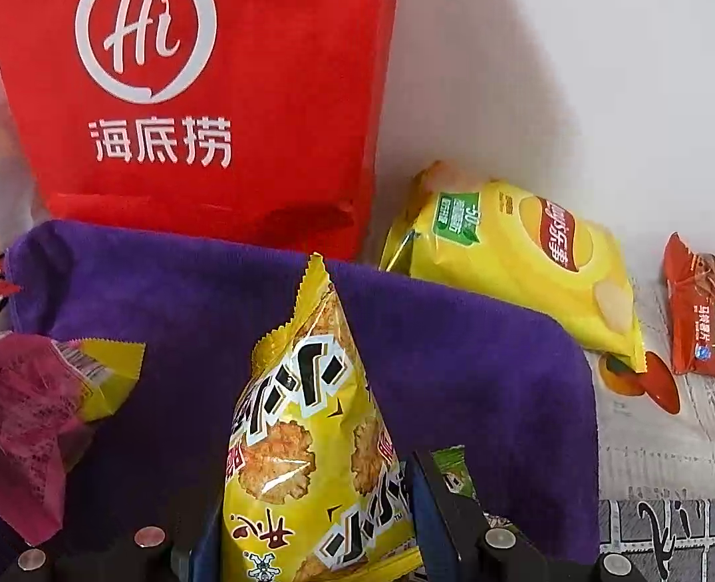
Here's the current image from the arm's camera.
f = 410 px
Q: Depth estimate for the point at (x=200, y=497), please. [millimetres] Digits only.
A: 82
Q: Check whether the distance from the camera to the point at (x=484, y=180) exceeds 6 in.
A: Yes
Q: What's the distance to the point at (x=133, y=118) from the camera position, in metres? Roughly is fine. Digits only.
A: 0.18
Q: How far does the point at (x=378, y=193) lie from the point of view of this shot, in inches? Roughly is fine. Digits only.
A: 12
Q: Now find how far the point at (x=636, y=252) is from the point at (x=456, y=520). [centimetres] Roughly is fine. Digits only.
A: 34
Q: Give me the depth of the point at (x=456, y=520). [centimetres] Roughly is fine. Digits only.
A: 8
